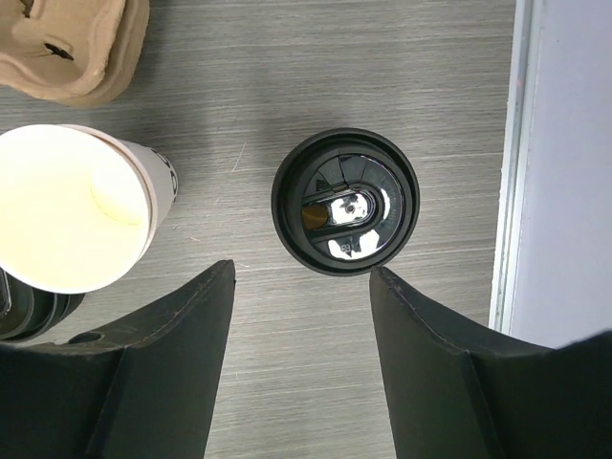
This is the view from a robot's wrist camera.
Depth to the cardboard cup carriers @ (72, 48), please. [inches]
9.9 in from the camera.
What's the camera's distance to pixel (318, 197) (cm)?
Around 20.9 cm.
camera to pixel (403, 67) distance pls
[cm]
I'd say 31.2 cm.
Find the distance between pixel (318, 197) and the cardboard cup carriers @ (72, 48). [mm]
I'd say 201 mm.
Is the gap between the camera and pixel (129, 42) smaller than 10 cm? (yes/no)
no
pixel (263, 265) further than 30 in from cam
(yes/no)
no
